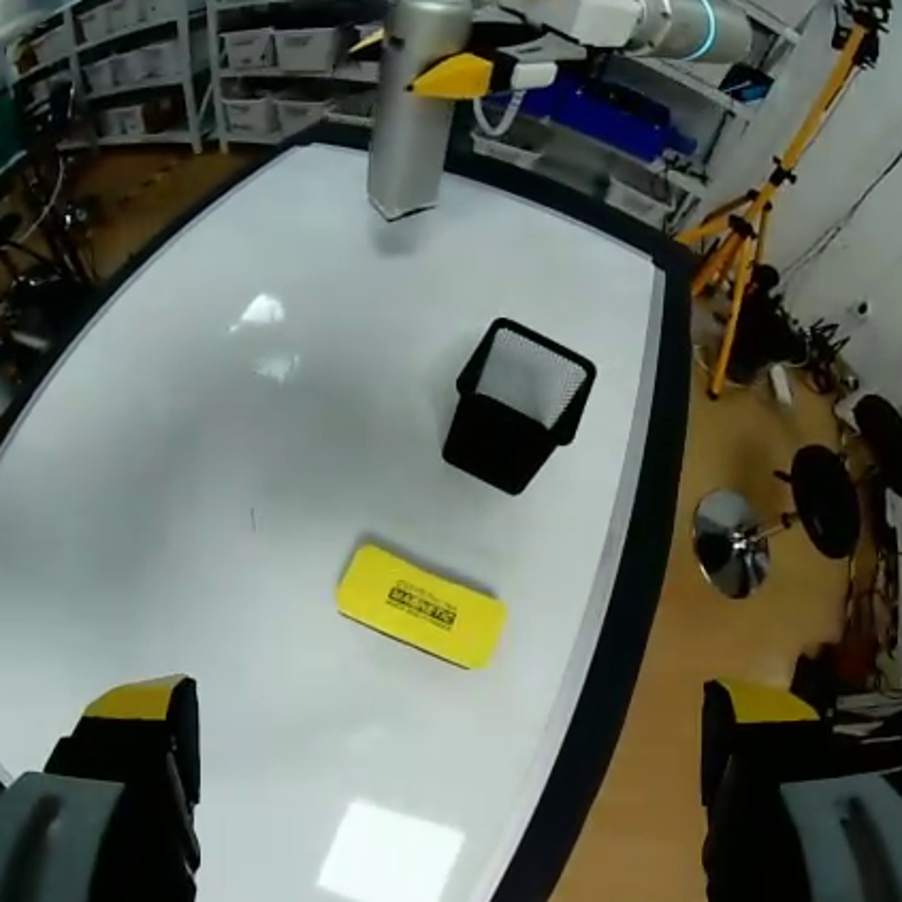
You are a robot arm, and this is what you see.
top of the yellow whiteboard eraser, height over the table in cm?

2.9

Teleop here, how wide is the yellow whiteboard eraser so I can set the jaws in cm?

4.8

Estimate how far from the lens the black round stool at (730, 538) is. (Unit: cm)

126.9

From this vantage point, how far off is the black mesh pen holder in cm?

27.0

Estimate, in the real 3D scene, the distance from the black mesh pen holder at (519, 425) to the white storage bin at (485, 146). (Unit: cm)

180.4

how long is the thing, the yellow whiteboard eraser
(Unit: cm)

10.9

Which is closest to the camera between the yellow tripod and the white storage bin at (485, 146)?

yellow tripod

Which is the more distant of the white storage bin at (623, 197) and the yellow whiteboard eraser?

white storage bin

